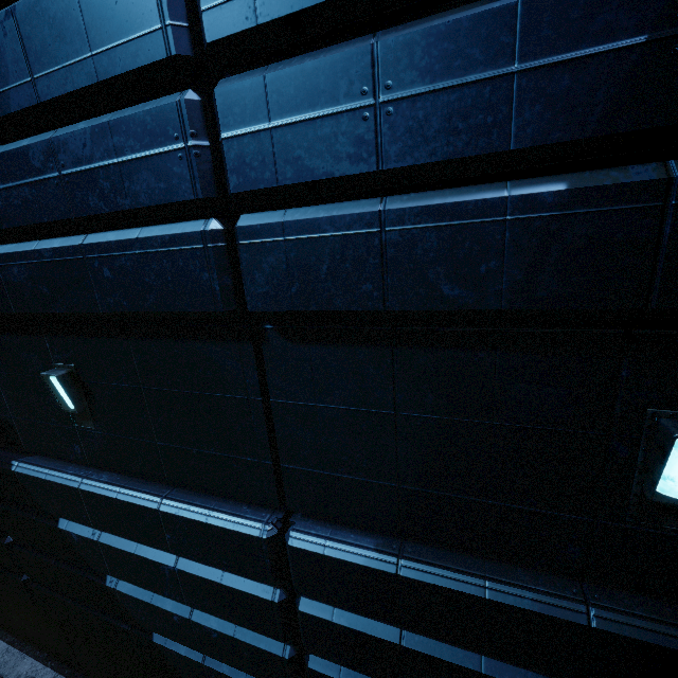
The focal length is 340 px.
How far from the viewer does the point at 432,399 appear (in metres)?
2.75

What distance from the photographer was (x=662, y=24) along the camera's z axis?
157 centimetres

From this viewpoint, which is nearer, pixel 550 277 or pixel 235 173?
pixel 550 277

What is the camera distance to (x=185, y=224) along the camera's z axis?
9.50 ft

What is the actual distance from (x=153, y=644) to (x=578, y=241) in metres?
7.77

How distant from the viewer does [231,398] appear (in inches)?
138

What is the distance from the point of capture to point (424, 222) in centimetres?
218

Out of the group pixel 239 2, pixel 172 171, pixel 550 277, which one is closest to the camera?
pixel 550 277

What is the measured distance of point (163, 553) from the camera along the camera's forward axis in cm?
462

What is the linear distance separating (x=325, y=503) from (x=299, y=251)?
2546 millimetres

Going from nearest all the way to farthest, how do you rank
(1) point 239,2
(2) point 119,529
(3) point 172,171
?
(1) point 239,2
(3) point 172,171
(2) point 119,529

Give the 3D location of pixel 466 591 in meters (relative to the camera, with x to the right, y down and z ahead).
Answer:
(1.11, 2.20, 2.95)

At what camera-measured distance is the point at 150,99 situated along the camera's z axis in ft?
9.25

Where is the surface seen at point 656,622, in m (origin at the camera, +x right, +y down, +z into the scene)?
(2.38, 2.12, 2.54)

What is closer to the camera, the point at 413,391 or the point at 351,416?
the point at 413,391

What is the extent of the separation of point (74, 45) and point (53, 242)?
1781 millimetres

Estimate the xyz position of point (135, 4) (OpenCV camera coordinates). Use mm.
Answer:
(-1450, -2376, 2410)

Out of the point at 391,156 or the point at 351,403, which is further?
the point at 351,403

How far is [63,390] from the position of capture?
169 inches

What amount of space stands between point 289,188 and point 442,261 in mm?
1202

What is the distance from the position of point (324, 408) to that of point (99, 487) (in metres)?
3.75

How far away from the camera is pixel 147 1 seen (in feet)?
7.78

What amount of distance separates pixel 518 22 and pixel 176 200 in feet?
8.30
